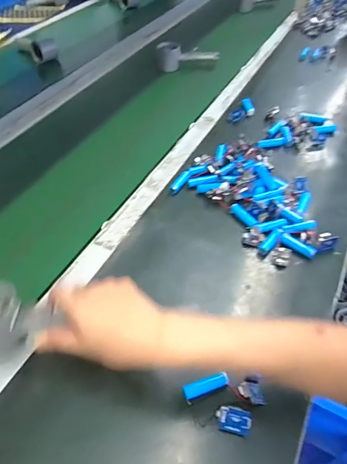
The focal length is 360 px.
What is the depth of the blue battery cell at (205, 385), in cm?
39.8
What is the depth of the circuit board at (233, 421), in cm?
37.3
